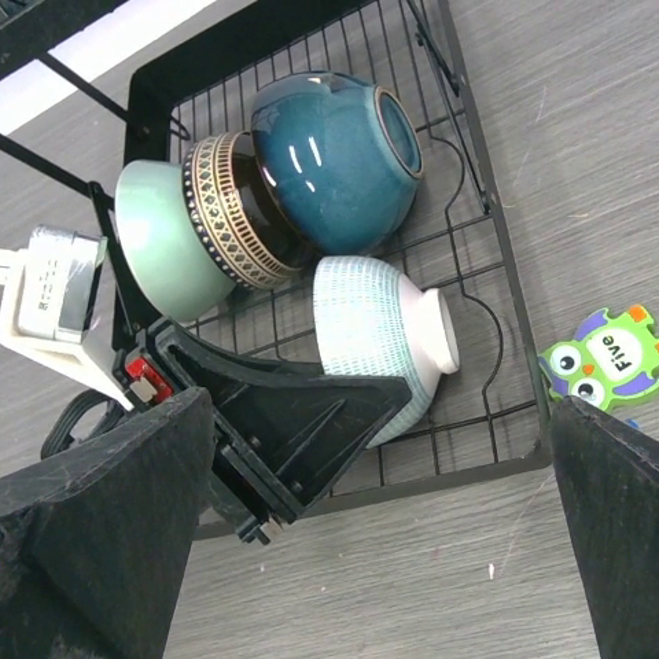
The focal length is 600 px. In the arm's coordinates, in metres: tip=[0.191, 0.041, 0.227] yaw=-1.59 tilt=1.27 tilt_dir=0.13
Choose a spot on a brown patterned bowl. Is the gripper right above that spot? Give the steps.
Brown patterned bowl: at (260, 250)
Spot straight below the gripper: (552, 491)
Offset right in the picture ≈ -0.152 m
Offset up in the picture ≈ 0.148 m
Picture right, in the arm's axes = (cos(yaw), sin(yaw)) = (cos(-1.59), sin(-1.59)) = (-0.019, -1.000)
Picture up, in the arm's axes = (-sin(yaw), cos(yaw)) = (1.000, -0.019)
Move = offset right · picture right + offset up · picture up = -0.152 · (-0.019, -1.000) + 0.148 · (1.000, -0.019) = (0.151, 0.149) m
Target = tip + move = (0.191, 0.041) + (0.151, 0.149) = (0.342, 0.190) m
Length of the move = √(0.151² + 0.149²) = 0.212 m
Lined up (within 0.02 m)? 0.212 ≥ 0.02, so no
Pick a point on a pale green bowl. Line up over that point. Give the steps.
Pale green bowl: at (183, 282)
Spot straight below the gripper: (552, 491)
Offset right in the picture ≈ -0.214 m
Offset up in the picture ≈ 0.138 m
Picture right, in the arm's axes = (cos(yaw), sin(yaw)) = (cos(-1.59), sin(-1.59)) = (-0.019, -1.000)
Picture up, in the arm's axes = (-sin(yaw), cos(yaw)) = (1.000, -0.019)
Move = offset right · picture right + offset up · picture up = -0.214 · (-0.019, -1.000) + 0.138 · (1.000, -0.019) = (0.142, 0.211) m
Target = tip + move = (0.191, 0.041) + (0.142, 0.211) = (0.333, 0.252) m
Length of the move = √(0.142² + 0.211²) = 0.254 m
Lined up before moving (within 0.02 m)? 0.254 ≥ 0.02, so no
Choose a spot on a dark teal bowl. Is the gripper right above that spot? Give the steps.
Dark teal bowl: at (337, 147)
Spot straight below the gripper: (552, 491)
Offset right in the picture ≈ -0.079 m
Offset up in the picture ≈ 0.181 m
Picture right, in the arm's axes = (cos(yaw), sin(yaw)) = (cos(-1.59), sin(-1.59)) = (-0.019, -1.000)
Picture up, in the arm's axes = (-sin(yaw), cos(yaw)) = (1.000, -0.019)
Move = offset right · picture right + offset up · picture up = -0.079 · (-0.019, -1.000) + 0.181 · (1.000, -0.019) = (0.183, 0.076) m
Target = tip + move = (0.191, 0.041) + (0.183, 0.076) = (0.374, 0.117) m
Length of the move = √(0.183² + 0.076²) = 0.198 m
Lined up (within 0.02 m)? 0.198 ≥ 0.02, so no
